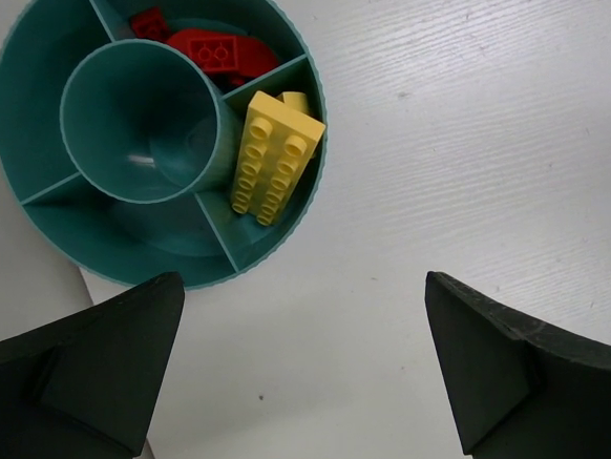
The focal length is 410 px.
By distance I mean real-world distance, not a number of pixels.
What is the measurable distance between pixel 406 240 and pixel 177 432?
22.5 centimetres

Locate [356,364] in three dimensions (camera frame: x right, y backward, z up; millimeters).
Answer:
(38, -304, -101)

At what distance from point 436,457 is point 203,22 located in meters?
0.347

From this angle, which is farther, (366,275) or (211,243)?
(366,275)

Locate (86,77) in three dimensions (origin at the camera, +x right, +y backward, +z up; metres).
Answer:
(-0.088, -0.168, 0.061)

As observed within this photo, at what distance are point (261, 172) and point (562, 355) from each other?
0.160 metres

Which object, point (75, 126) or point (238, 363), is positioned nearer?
point (75, 126)

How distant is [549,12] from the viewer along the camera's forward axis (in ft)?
0.892

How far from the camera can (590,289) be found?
0.299m

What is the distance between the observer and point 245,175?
213 millimetres

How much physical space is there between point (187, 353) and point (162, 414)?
0.053 metres

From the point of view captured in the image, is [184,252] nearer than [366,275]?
Yes

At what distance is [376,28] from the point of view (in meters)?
0.272

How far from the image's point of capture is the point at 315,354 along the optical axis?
0.303 metres

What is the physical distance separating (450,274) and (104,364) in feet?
0.822

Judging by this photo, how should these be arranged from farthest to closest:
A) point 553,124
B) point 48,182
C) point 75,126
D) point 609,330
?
point 609,330, point 553,124, point 48,182, point 75,126

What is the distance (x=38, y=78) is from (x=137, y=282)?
111mm

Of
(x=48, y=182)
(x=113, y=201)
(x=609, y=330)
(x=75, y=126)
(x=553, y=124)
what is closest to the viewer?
(x=75, y=126)

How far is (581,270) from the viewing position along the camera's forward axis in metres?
0.297

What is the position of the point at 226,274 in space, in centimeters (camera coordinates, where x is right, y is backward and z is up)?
(-3.9, -20.3, -2.2)

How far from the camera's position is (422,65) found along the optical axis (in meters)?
0.276

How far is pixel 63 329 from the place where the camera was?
0.094 metres

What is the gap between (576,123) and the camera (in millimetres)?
282
